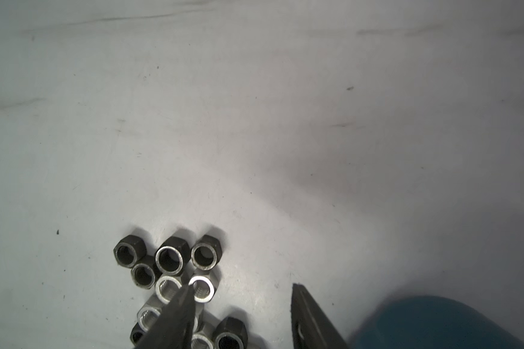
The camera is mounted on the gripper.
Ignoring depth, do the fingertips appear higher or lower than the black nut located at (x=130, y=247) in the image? In the image, the fingertips appear lower than the black nut located at (x=130, y=247).
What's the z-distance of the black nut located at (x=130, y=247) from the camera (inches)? About 6.1 in.
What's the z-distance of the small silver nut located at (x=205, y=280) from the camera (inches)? About 6.0 in.
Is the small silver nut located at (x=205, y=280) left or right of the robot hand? Left for the small silver nut located at (x=205, y=280).
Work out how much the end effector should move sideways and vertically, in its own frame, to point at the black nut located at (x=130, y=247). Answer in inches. To line the gripper up with the black nut located at (x=130, y=247) in its own frame, it should move 3.5 in to the left and 1.0 in down.
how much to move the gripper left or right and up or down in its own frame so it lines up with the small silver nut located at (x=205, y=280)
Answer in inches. It's 1.2 in to the left and 1.7 in down in the gripper's frame.
